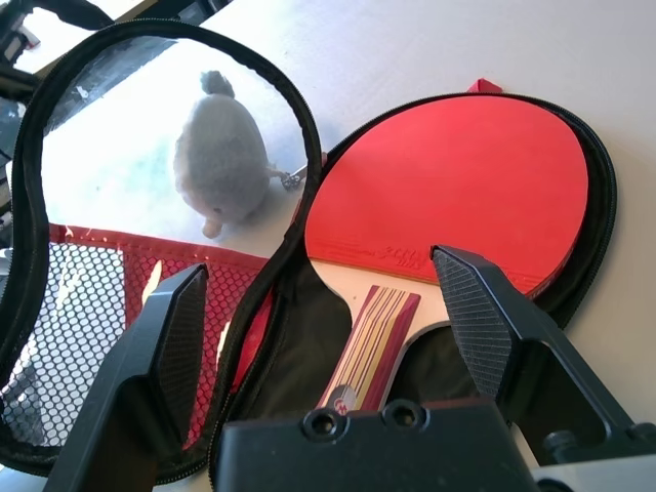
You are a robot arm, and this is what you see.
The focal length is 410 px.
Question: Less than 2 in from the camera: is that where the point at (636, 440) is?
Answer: no

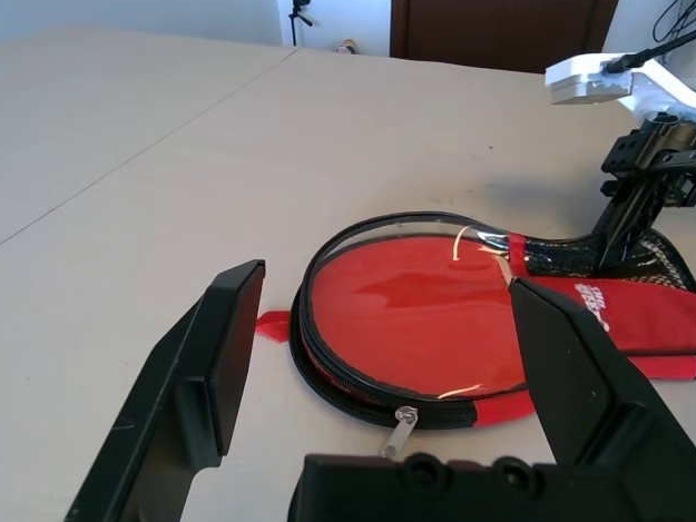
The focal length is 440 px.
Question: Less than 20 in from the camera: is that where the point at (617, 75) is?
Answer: yes

